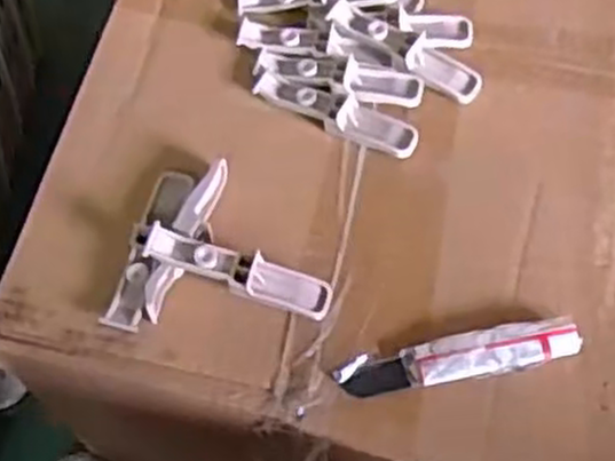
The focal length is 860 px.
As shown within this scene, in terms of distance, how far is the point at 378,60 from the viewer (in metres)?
0.521

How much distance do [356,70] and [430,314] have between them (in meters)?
0.156

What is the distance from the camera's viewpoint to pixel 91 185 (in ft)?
1.570

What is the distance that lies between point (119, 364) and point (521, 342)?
20.2 cm

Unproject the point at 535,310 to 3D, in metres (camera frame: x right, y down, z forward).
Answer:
(0.117, 0.042, 0.454)

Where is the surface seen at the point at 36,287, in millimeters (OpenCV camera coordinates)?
(-146, 31, 451)

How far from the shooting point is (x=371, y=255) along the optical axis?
471 mm

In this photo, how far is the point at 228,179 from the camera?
0.489 meters

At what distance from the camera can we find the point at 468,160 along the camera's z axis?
501 mm

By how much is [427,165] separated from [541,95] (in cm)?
8.2

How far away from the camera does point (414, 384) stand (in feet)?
1.405

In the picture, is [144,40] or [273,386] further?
[144,40]

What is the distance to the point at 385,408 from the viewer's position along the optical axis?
425 mm

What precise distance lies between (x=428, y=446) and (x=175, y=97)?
0.248 meters

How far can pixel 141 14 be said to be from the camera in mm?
545

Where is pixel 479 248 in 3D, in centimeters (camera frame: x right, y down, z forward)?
(9.2, 1.0, 47.4)

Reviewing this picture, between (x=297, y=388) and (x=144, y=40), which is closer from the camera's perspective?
(x=297, y=388)

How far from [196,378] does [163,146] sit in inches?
5.61

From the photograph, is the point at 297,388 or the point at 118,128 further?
the point at 118,128

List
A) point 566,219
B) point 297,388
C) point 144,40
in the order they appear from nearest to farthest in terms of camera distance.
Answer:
point 297,388
point 566,219
point 144,40

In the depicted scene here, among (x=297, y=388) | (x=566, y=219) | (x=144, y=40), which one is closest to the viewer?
(x=297, y=388)

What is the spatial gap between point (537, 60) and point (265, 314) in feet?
0.756

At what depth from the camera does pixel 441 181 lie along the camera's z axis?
496 mm
